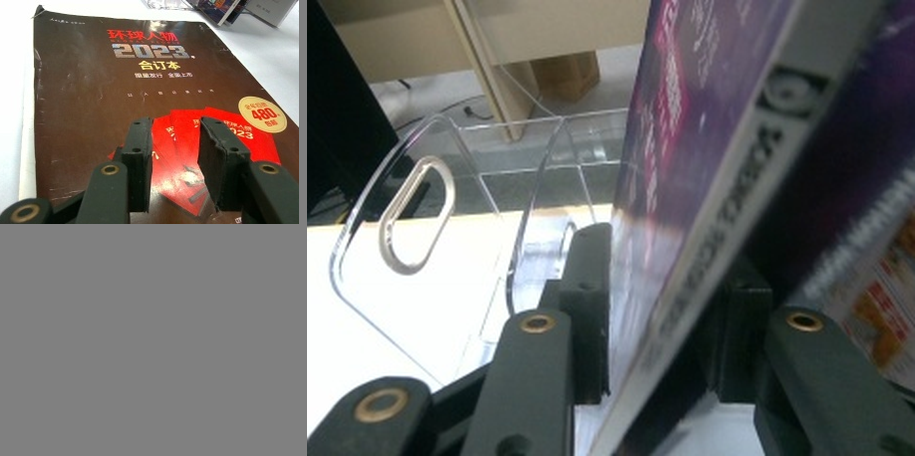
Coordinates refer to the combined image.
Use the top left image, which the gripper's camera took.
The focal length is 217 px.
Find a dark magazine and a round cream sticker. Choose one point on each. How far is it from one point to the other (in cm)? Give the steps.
Dark magazine: at (147, 95), depth ~ 17.6 cm
Round cream sticker: at (262, 114), depth ~ 19.5 cm
Difference across the image ~ 10.5 cm
Depth difference = 19.5 - 17.6 = 1.9 cm
Total distance = sqrt(difference across the image**2 + depth difference**2) = sqrt(10.5**2 + 1.9**2) = 10.7 cm
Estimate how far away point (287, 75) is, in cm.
26.2
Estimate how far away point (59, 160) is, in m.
0.12
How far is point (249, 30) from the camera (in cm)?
33.3
